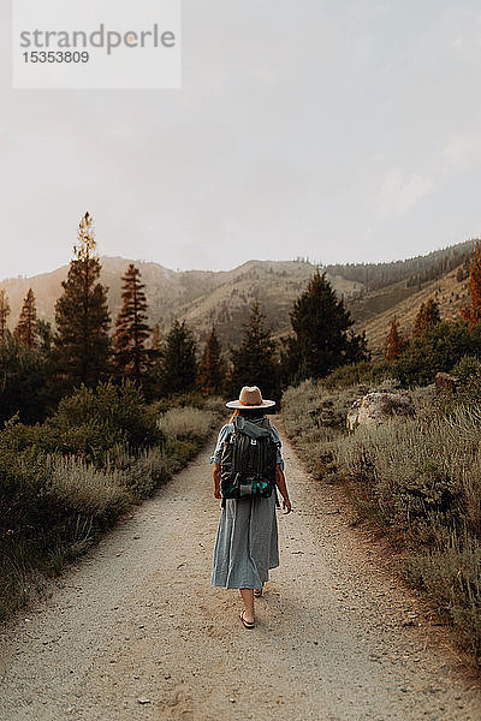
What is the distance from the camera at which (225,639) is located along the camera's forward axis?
13.4 feet

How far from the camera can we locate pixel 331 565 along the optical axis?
5.76m

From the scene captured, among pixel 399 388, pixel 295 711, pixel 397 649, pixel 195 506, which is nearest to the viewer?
pixel 295 711

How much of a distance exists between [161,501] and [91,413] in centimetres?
292

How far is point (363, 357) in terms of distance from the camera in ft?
89.0

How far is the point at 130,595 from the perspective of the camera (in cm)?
504

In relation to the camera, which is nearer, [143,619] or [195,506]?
[143,619]

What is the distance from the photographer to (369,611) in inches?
182

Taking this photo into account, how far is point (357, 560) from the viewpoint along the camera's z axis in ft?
19.1

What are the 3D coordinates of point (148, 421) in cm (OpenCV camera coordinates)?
(-213, 140, 1155)

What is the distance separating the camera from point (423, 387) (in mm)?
15102

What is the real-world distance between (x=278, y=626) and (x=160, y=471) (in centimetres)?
620

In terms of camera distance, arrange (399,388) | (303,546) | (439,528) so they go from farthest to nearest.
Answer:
1. (399,388)
2. (303,546)
3. (439,528)

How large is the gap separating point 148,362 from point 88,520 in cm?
2826

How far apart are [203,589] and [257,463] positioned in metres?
1.73

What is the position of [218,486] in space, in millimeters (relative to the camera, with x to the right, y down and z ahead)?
(-207, 1171, 4656)

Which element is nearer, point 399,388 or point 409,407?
point 409,407

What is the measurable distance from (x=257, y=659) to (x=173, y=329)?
32.9 m

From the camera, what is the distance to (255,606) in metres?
4.70

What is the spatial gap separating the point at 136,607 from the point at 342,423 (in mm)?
9795

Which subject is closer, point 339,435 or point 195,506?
point 195,506

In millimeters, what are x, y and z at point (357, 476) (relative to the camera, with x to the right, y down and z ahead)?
(1831, 1812, 7805)

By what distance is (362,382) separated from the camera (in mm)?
18250
